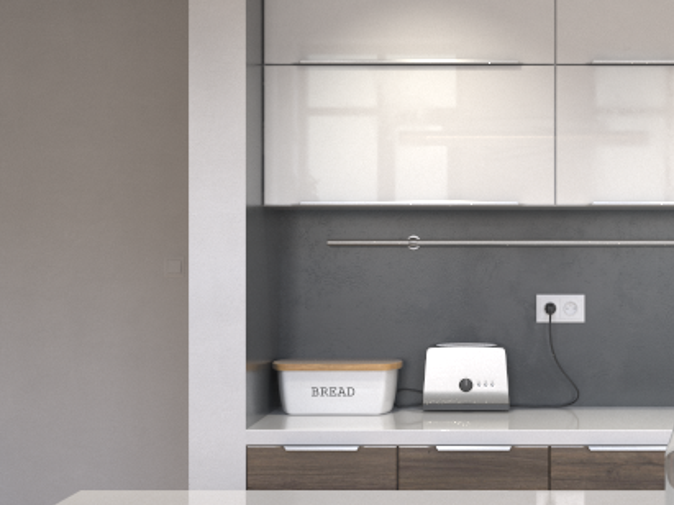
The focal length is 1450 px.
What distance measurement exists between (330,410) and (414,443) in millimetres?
441

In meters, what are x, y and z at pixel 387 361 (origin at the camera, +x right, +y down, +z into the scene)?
(0.15, 0.32, 4.28)

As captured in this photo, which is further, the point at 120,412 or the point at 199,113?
the point at 120,412

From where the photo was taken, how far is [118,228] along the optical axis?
5.75 metres

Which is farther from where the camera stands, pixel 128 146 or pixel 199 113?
pixel 128 146

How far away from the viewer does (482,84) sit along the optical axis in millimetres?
4093

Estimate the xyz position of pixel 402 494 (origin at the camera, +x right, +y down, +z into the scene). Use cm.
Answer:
(13, 46, 278)

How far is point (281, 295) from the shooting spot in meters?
4.47

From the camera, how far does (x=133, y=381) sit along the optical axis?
5746mm

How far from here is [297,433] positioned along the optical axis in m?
3.86

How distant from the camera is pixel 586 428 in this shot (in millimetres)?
3804

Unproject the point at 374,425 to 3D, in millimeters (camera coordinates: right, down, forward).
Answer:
(103, 468, 3942)

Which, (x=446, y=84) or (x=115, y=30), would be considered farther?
(x=115, y=30)

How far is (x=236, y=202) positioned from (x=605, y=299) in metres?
1.21

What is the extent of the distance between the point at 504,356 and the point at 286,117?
0.93 m

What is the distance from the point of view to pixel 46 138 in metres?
5.79

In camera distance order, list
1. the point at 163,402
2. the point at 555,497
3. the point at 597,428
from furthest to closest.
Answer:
the point at 163,402 > the point at 597,428 > the point at 555,497

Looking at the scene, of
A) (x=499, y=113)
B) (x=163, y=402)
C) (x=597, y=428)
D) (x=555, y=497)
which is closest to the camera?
(x=555, y=497)

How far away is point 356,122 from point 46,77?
2054mm

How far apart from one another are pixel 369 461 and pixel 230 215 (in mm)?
745

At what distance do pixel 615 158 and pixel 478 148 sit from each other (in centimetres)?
39

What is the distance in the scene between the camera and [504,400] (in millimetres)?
4223

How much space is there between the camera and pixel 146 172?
5.74 metres
